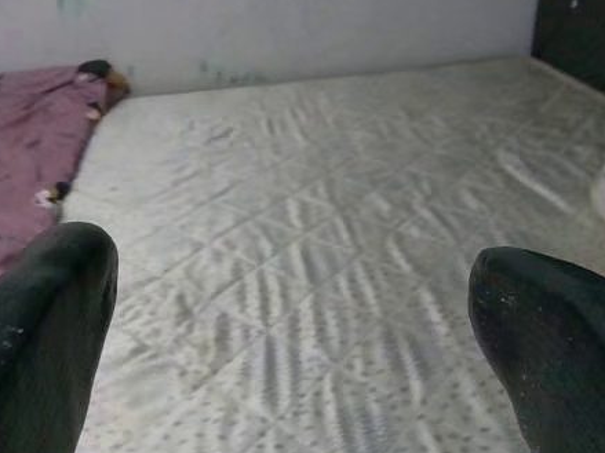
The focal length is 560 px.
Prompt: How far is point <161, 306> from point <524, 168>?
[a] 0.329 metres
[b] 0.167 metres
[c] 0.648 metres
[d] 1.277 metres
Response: c

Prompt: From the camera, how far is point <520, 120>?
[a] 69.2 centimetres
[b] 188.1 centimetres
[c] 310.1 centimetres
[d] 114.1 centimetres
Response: d

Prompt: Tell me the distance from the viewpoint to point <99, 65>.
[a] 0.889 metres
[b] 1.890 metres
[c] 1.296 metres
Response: c

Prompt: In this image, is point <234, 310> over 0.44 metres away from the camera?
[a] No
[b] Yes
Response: b

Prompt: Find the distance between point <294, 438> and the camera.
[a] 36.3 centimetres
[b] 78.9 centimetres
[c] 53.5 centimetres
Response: c

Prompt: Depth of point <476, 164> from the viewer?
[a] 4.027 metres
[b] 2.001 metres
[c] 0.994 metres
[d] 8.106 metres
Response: c

